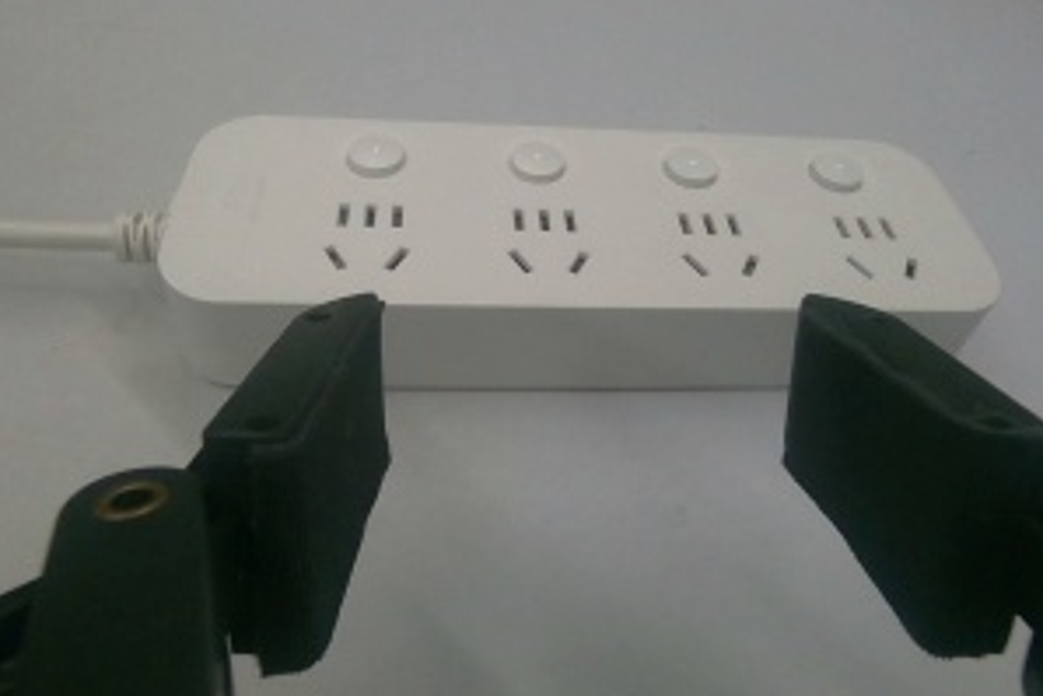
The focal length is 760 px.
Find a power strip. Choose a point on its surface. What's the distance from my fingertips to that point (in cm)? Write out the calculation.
Where the fingertips would meet: pixel (563, 344), depth ≈ 11.2 cm
Power strip: pixel (582, 257), depth ≈ 17.9 cm
Forward = object depth − fingertip depth = 17.9 − 11.2 = 6.7 cm
Right of the fingertips ≈ 1.0 cm
Down from the fingertips ≈ -1.7 cm
Straight-line distance = √(forward² + right² + down²) = √(6.7² + 1.0² + (-1.7)²) = 7.0 cm
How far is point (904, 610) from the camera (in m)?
0.08
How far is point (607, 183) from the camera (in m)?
0.20
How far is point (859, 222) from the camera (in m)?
0.20
